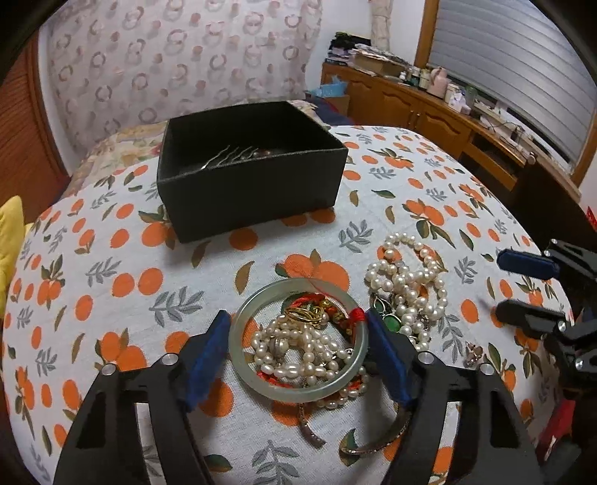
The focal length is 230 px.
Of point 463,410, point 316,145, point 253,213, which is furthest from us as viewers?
point 316,145

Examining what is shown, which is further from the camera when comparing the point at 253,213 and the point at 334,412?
the point at 253,213

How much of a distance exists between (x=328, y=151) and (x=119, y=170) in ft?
0.854

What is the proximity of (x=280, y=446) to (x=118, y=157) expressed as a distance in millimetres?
1123

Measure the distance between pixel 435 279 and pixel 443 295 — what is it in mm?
14

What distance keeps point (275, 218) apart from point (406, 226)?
115 millimetres

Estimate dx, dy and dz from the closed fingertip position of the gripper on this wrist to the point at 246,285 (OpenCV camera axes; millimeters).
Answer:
(-32, -16, 9)

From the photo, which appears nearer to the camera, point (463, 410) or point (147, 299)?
point (463, 410)

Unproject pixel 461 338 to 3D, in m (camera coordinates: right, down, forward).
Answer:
(0.116, 0.060, 0.126)

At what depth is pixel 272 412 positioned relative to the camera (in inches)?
3.78

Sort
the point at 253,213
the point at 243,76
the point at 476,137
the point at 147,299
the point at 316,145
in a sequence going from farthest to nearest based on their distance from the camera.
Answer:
the point at 243,76
the point at 476,137
the point at 316,145
the point at 253,213
the point at 147,299

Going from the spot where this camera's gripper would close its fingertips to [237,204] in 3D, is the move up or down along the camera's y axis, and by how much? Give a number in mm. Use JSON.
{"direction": "up", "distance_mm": 68}

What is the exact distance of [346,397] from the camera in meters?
0.097

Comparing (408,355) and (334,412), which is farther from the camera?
(334,412)

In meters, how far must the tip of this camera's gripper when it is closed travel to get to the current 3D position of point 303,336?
0.021

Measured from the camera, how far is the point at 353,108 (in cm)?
155.2

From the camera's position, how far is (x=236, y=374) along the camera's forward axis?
0.106m

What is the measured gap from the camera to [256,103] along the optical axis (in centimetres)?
20.1

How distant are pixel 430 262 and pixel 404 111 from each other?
4.940ft

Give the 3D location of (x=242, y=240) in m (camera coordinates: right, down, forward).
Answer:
(-0.040, -0.010, 0.161)

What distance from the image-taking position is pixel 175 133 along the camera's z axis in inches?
7.12

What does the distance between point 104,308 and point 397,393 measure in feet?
0.582

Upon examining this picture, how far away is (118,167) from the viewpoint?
2.210ft

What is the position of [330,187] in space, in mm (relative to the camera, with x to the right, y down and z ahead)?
(25, -51, 171)

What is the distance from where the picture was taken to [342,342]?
0.122 meters

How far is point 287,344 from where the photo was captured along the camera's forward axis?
0.357 ft

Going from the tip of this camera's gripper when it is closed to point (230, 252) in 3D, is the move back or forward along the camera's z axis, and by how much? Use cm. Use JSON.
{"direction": "forward", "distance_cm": 2.4}
